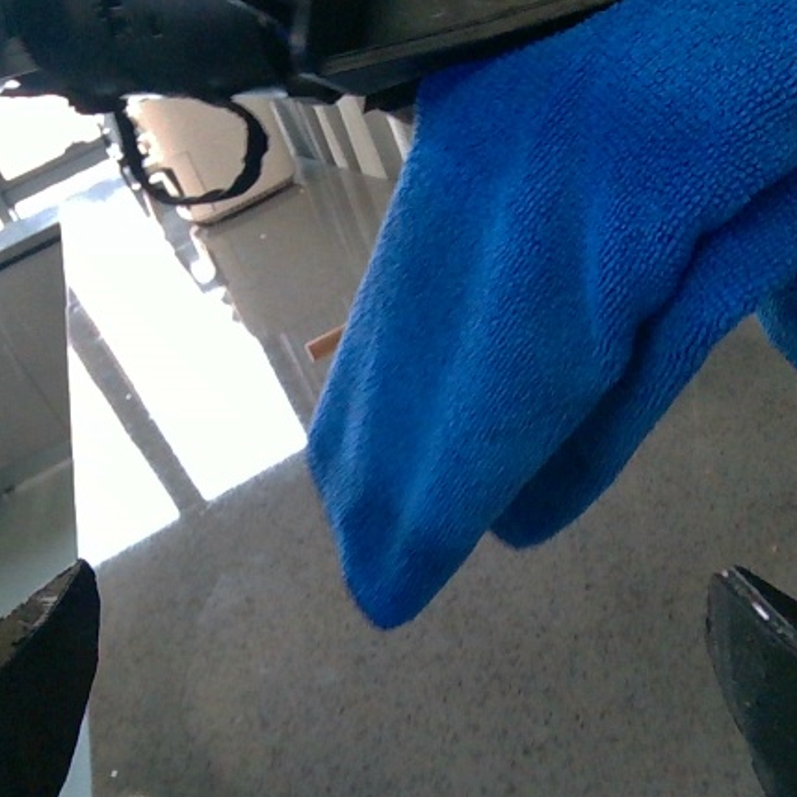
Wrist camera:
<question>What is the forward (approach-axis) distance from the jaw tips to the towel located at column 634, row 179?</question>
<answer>3in</answer>
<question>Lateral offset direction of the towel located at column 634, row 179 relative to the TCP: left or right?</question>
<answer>right</answer>
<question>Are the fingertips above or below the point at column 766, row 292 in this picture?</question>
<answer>below</answer>
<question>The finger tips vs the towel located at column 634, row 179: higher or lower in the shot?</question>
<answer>lower</answer>
